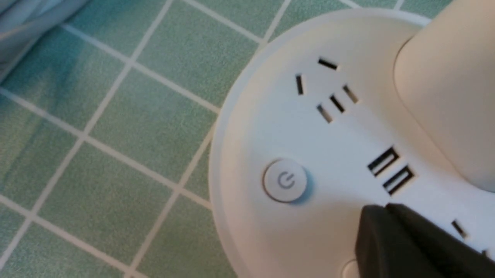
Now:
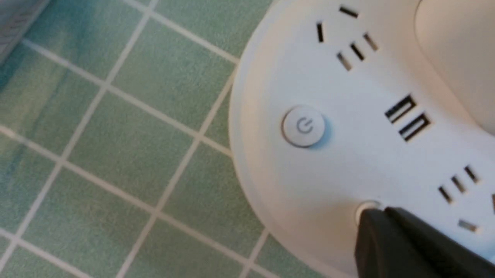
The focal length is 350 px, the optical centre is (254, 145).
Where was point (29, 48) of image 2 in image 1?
[6, 98]
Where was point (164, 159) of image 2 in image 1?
[141, 213]
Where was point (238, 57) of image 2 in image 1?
[219, 107]
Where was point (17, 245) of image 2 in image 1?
out of view
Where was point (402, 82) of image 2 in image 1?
[383, 135]
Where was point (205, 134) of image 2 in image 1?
[185, 186]
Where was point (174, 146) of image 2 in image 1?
[151, 199]
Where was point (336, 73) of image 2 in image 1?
[317, 125]
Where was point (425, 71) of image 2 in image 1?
[407, 123]
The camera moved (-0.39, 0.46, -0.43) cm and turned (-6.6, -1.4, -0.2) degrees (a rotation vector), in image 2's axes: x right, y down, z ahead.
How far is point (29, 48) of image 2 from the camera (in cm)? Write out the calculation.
Same point in image 1: (6, 98)
Lens distortion: small
Without the rotation = (6, 98) rotated by (6.6, 1.4, 0.2) degrees = (14, 56)
Parallax in x = 14 - 29 = -15 px
Pixels from centre = 14 - 254 = -240 px
Depth = (focal length · move right - pixels from centre · move ahead) / parallax = (350 · (-0.39) - (-240) · (-0.43)) / (-15) = (-136.5 - 103.2) / (-15) = -239.7 / (-15) = 16.0 cm
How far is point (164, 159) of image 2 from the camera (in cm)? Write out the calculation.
Same point in image 1: (141, 213)
Lens distortion: small
Without the rotation = (141, 213) rotated by (6.6, 1.4, 0.2) degrees = (152, 171)
Parallax in x = 152 - 164 = -12 px
Pixels from centre = 152 - 254 = -102 px
Depth = (focal length · move right - pixels from centre · move ahead) / parallax = (350 · (-0.39) - (-102) · (-0.43)) / (-12) = (-136.5 - 43.86) / (-12) = -180.36 / (-12) = 15.0 cm
